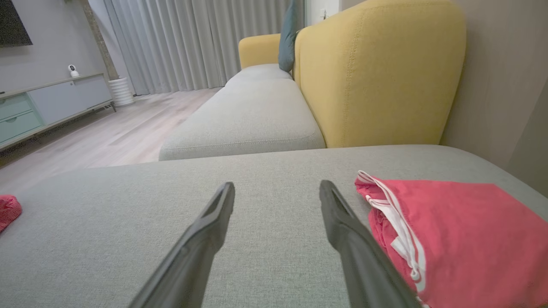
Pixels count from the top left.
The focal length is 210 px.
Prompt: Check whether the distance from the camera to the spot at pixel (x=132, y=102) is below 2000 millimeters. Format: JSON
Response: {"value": false}

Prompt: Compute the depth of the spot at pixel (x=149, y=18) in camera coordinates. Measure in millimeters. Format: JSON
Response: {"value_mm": 3131}

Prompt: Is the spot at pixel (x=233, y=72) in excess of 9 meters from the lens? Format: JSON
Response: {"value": false}

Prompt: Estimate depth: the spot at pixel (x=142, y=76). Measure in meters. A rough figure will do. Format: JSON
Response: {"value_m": 3.58}

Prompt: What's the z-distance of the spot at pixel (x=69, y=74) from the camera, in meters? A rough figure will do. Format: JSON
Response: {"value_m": 2.47}

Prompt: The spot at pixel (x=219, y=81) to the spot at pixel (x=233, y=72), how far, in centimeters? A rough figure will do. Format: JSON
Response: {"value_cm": 31}

